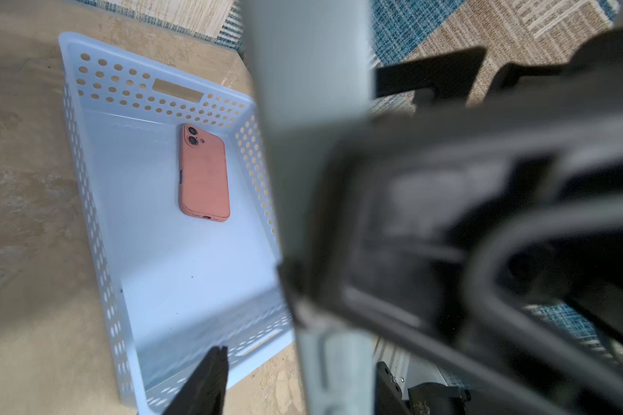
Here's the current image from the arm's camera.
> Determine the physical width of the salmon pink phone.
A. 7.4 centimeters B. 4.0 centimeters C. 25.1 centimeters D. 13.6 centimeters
A
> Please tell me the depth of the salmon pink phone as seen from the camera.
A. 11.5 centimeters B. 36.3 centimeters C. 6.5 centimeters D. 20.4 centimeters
B
